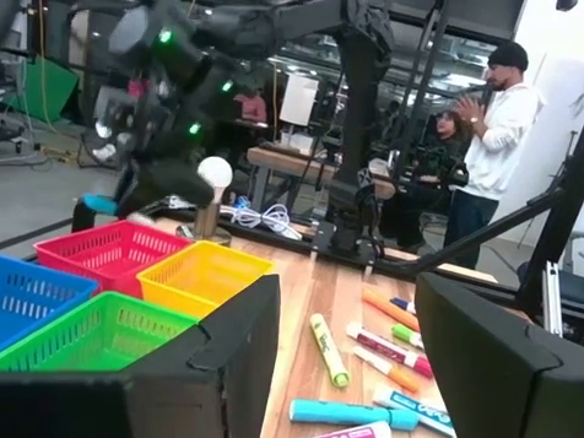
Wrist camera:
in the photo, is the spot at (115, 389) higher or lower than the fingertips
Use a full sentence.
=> The spot at (115, 389) is lower in the photo.
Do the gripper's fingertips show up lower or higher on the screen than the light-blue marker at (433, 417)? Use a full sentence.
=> In the shot, the gripper's fingertips appear higher than the light-blue marker at (433, 417).
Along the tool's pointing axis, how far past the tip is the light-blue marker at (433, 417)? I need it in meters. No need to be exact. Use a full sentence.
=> The along-axis distance from the fingertips to the light-blue marker at (433, 417) works out to 0.20 m.
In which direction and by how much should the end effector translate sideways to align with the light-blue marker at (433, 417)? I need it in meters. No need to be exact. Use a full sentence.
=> To line the gripper up with the light-blue marker at (433, 417), it needs to move 0.10 m to the right.
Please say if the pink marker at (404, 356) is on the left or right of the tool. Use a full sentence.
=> Measured against the claw, the pink marker at (404, 356) lies right.
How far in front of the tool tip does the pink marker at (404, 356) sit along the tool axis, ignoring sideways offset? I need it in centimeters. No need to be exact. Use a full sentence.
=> The axial distance from the jaws to the pink marker at (404, 356) is 30 cm.
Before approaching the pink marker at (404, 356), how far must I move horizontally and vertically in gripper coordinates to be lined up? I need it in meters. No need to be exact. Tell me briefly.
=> Move 0.10 m to the right and 0.26 m down.
